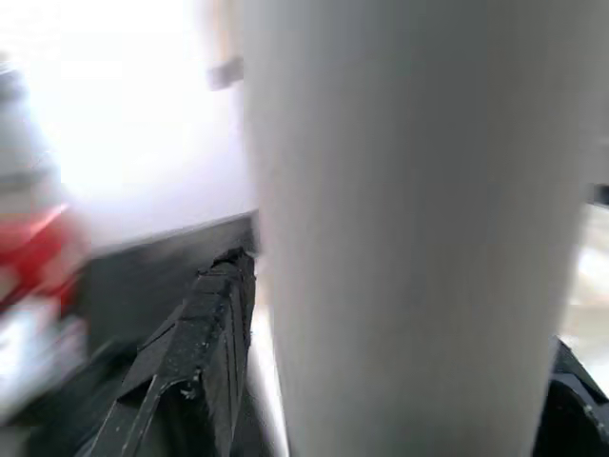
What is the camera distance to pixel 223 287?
7.8 centimetres

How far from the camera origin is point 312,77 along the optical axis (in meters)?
0.041

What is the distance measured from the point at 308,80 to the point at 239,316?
0.054m

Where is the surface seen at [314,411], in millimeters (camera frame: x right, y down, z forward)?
(2, 31, 65)

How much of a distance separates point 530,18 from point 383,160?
1.9 cm

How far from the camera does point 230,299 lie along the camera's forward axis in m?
0.076

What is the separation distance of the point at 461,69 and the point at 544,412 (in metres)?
0.056

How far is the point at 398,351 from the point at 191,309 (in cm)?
3.9

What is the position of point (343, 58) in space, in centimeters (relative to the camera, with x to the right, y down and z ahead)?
(0.4, -1.7, 3.8)

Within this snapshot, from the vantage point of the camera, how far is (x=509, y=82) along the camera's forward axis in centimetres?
3.9

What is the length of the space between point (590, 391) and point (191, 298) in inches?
2.71

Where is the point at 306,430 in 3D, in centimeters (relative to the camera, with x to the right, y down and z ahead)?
(0.0, 3.6, 6.8)

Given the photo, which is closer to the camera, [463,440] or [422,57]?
[422,57]

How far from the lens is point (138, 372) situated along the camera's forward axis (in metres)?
0.063

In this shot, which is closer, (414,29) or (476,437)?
(414,29)

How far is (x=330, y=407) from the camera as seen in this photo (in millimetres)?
62

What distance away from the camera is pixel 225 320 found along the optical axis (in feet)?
0.231

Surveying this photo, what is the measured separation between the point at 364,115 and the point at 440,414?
0.143 feet

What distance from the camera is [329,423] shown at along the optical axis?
63 mm

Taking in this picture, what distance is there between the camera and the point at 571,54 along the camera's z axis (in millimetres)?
38
